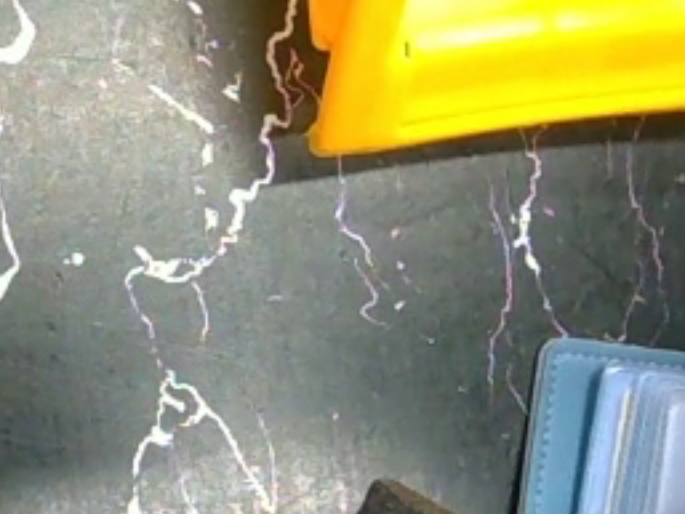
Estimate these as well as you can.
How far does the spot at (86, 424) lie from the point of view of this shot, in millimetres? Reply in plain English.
Looking through the camera, the spot at (86, 424) is about 257 mm away.

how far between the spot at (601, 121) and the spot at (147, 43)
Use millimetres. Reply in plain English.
A straight line from the spot at (601, 121) to the spot at (147, 43) would be 107 mm long.

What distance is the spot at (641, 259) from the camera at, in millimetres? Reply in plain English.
The range from the camera to the spot at (641, 259) is 299 mm.

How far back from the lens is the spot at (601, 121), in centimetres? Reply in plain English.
The distance between the lens and the spot at (601, 121) is 29.6 cm.

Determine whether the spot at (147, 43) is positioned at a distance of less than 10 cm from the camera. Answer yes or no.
no

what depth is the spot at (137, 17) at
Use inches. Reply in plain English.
Relative to the camera, the spot at (137, 17) sits at a depth of 10.3 in.

